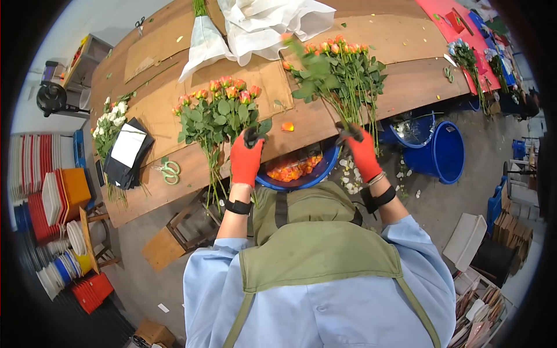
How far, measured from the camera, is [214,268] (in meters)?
0.31

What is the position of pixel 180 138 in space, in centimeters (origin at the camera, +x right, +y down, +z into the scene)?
(-36.6, -14.4, 57.5)

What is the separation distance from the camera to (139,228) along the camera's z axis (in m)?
1.69

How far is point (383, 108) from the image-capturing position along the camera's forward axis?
582 millimetres

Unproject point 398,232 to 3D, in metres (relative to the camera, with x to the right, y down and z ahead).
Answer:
(0.267, 0.124, 0.321)

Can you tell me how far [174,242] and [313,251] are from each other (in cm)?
81.9

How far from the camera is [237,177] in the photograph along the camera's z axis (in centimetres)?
40.3

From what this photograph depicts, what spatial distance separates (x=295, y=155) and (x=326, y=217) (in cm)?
60.4

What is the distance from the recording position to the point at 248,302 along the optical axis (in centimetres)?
20.5

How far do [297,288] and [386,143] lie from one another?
1492mm

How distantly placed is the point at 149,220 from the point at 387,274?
2.10 meters

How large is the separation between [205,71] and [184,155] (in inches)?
13.64

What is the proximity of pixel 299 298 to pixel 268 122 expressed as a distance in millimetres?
543

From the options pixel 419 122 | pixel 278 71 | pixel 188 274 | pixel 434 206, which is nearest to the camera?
pixel 188 274

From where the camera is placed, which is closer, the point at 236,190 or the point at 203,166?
the point at 236,190

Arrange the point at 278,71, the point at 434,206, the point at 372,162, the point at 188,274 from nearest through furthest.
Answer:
the point at 188,274, the point at 372,162, the point at 278,71, the point at 434,206

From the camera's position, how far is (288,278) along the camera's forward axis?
0.24m

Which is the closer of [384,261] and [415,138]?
[384,261]

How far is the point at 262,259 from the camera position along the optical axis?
0.27 metres

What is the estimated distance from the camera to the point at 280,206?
44.2cm

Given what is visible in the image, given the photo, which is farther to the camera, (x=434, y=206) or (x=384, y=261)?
(x=434, y=206)

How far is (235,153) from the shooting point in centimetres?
41.3

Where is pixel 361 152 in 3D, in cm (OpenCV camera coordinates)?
(19.0, -5.7, 38.3)
